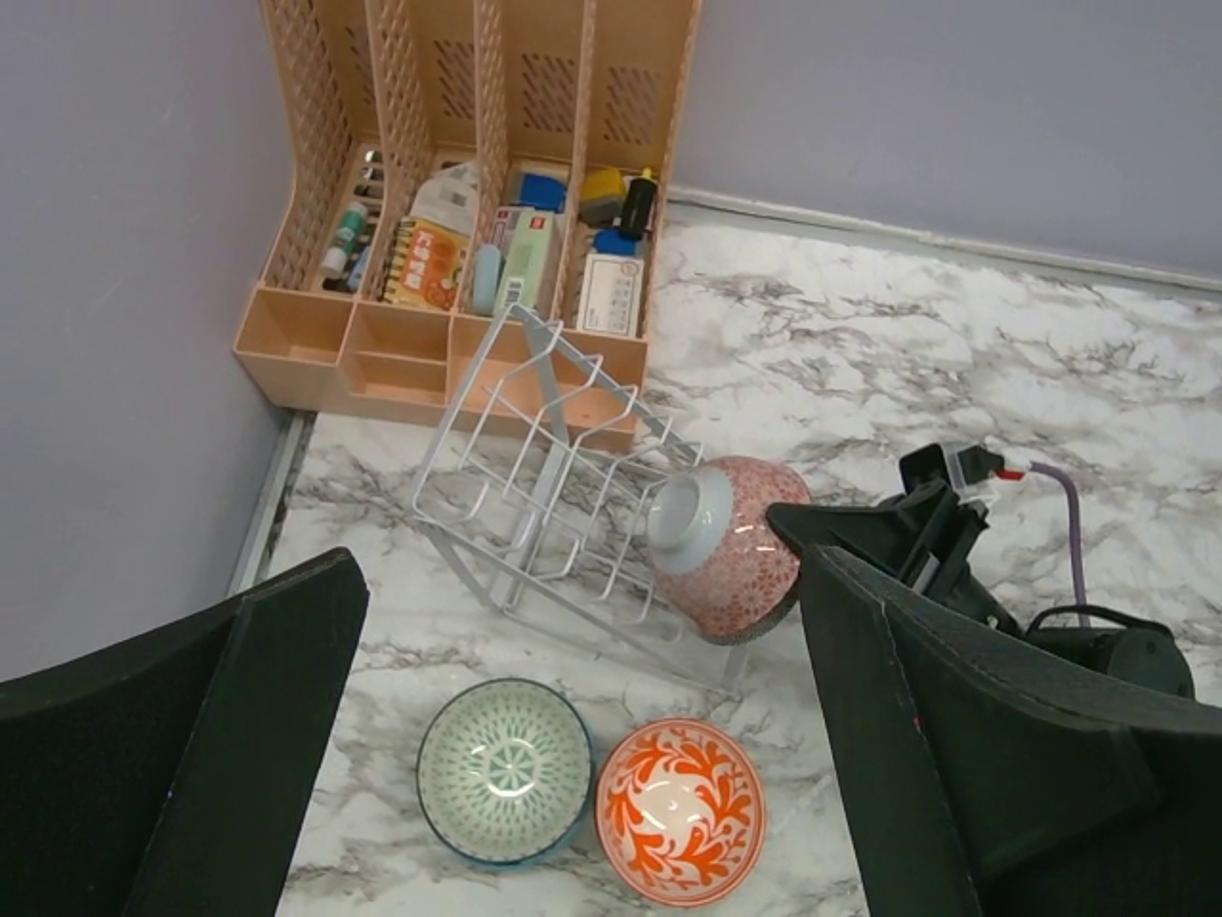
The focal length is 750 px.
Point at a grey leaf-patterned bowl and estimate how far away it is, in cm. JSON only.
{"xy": [506, 753], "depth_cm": 54.3}
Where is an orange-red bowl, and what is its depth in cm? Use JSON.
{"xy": [680, 810], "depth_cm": 53.1}
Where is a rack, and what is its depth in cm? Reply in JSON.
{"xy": [401, 86], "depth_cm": 65.3}
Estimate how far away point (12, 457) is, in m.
0.379
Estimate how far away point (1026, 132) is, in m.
0.684
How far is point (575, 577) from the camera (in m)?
0.623
